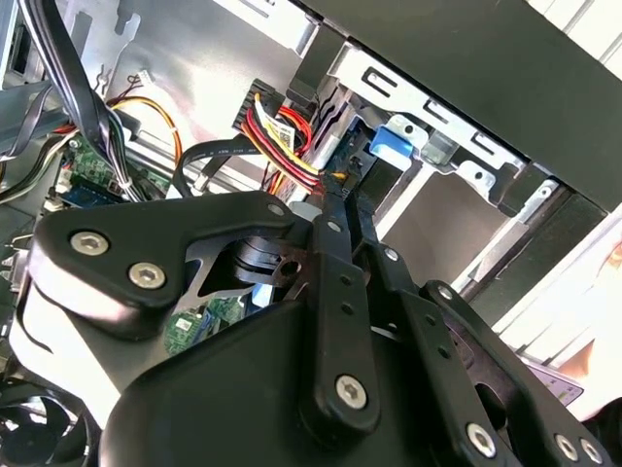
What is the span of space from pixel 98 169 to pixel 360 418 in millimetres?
305

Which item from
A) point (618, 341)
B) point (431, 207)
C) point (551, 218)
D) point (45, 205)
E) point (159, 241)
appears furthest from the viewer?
point (618, 341)

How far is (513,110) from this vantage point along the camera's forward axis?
129 mm

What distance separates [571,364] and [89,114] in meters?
0.516

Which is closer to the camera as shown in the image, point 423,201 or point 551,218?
point 551,218

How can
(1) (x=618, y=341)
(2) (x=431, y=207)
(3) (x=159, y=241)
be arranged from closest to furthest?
(3) (x=159, y=241) → (2) (x=431, y=207) → (1) (x=618, y=341)

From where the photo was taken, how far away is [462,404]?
7.1 cm

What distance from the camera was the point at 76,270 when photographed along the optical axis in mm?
65

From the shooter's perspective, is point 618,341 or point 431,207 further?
point 618,341

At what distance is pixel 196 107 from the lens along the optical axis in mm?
294

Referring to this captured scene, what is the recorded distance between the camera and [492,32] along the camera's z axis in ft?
0.389

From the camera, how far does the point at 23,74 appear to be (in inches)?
10.67

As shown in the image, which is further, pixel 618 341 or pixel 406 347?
pixel 618 341

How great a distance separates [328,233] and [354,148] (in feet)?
0.194

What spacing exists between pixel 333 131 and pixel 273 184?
8.3 centimetres

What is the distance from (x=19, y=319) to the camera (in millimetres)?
78

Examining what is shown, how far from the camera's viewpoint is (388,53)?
0.121 meters

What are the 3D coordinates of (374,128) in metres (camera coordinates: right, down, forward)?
(0.026, -0.040, 0.151)

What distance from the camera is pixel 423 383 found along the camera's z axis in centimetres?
7.6

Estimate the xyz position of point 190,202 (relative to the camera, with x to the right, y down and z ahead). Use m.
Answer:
(-0.029, -0.007, 0.095)

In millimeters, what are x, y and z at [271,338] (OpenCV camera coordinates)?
(-7, 21, 76)

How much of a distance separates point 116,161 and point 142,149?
0.083 metres
